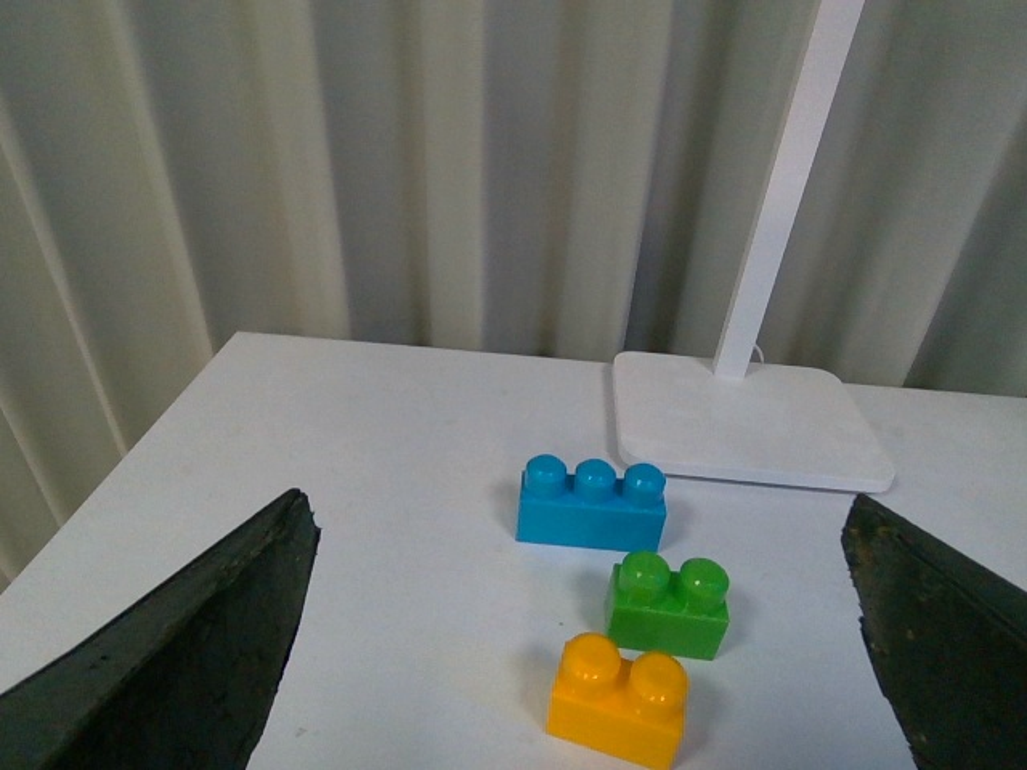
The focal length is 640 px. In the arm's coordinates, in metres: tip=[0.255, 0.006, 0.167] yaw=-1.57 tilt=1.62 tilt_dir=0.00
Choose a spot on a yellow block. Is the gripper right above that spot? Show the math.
Yellow block: at (621, 700)
Going straight down, the gripper lands: below the picture
Error right in the picture ≈ 0.047 m
Error up in the picture ≈ 0.118 m
Picture right, in the arm's axes = (cos(yaw), sin(yaw)) = (cos(-1.57), sin(-1.57)) = (0.001, -1.000)
Picture up, in the arm's axes = (-sin(yaw), cos(yaw)) = (1.000, 0.001)
Move = error right × picture right + error up × picture up = 0.047 × (0.001, -1.000) + 0.118 × (1.000, 0.001) = (0.118, -0.047) m
Target = tip + move = (0.255, 0.006) + (0.118, -0.047) = (0.373, -0.041) m
Distance to move = √(0.118² + (-0.047)²) = 0.127 m
Lined up (within 0.02 m)? 0.127 ≥ 0.02, so no
